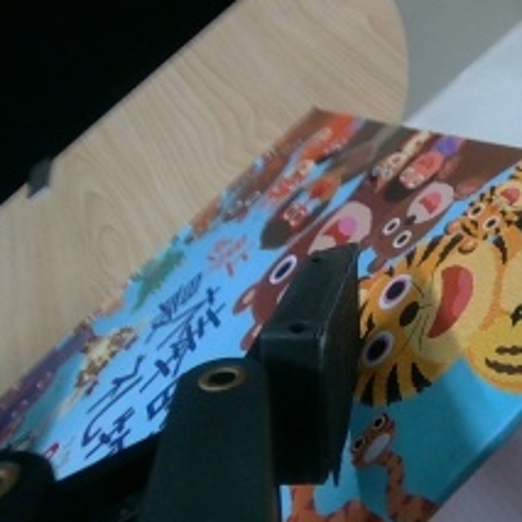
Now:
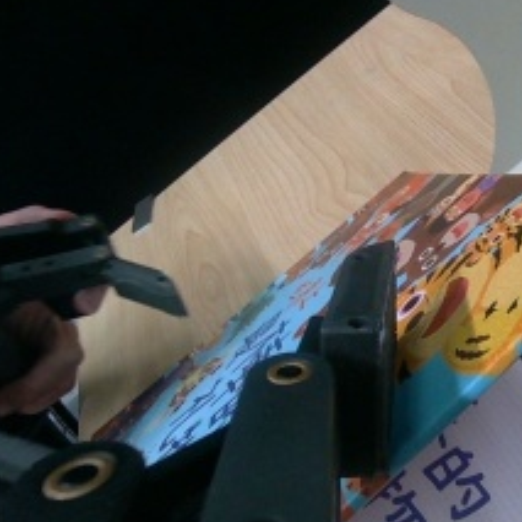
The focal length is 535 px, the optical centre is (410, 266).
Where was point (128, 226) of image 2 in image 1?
[23, 192]
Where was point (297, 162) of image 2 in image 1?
[206, 112]
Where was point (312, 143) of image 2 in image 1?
[222, 91]
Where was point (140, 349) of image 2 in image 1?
[33, 322]
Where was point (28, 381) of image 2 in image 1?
out of view
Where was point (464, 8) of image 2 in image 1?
out of view
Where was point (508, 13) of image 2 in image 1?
out of view
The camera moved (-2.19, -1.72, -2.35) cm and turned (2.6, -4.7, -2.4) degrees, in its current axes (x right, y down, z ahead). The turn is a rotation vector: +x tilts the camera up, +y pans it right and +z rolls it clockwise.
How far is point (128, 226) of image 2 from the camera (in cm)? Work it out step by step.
In image 1: (23, 192)
Lens distortion: small
Without the rotation = (23, 192) rotated by (-2.6, 4.7, 2.4) degrees = (91, 206)
Disparity in x = 91 - 128 = -37 px
Pixels from centre = 91 - 410 = -319 px
Depth = (focal length * move right - pixels from centre * move ahead) / disparity = (535 * (-2.19) - (-319) * (-2.35)) / (-37) = (-1171.65 - 749.65) / (-37) = -1921.3 / (-37) = 51.9 cm
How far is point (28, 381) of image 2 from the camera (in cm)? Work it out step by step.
In image 1: out of view, so can't triangulate
Depth by eye ≈ 29.2 cm
